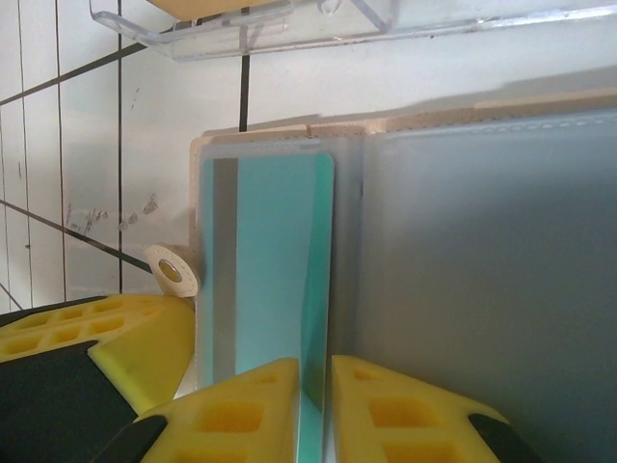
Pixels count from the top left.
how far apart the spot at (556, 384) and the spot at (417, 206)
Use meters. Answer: Straight line: 0.042 m.
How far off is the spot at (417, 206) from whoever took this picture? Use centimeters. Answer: Somewhere near 8.4 cm.
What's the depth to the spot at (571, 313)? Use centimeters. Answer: 6.4 cm from the camera.
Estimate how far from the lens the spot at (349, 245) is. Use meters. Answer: Estimated at 0.095 m.
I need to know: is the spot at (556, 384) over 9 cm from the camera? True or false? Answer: False.
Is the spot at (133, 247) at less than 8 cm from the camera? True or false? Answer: False.
